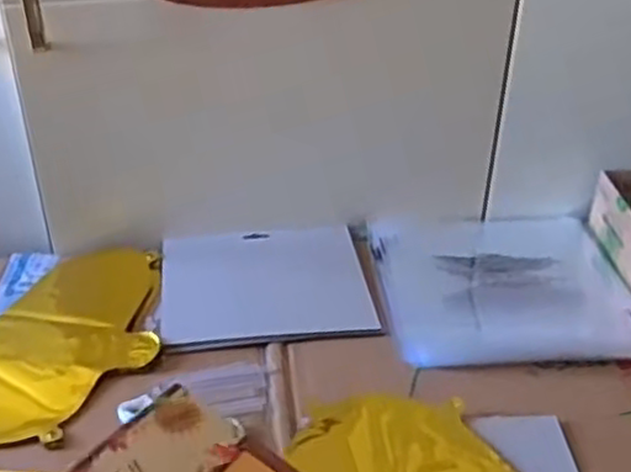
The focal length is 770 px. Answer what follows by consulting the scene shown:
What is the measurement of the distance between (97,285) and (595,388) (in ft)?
1.49

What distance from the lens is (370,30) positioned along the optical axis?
765 mm

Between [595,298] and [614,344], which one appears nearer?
[614,344]

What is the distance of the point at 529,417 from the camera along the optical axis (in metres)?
0.63

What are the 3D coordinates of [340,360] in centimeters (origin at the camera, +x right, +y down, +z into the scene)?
(2.0, 10.7, 67.7)

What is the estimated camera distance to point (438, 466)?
0.58 metres

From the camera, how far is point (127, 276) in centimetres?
75.3

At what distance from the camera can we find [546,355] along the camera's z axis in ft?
2.27

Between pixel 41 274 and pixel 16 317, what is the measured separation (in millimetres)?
78

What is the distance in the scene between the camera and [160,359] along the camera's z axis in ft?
2.17

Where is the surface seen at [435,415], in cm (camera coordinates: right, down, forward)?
(9.0, 13.7, 60.7)

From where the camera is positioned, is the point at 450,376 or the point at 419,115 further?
the point at 419,115

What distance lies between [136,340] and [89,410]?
78mm

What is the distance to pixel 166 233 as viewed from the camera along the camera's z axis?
80.9cm

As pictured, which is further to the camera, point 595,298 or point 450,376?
point 595,298

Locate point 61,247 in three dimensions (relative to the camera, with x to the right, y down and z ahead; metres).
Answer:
(-0.266, 0.012, 0.781)

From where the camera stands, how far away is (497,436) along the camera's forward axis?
2.030 feet

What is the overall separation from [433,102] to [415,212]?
121 millimetres

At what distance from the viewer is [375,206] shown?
0.84 metres

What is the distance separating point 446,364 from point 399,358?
4.0 centimetres

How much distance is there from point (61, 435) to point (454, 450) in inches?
11.75
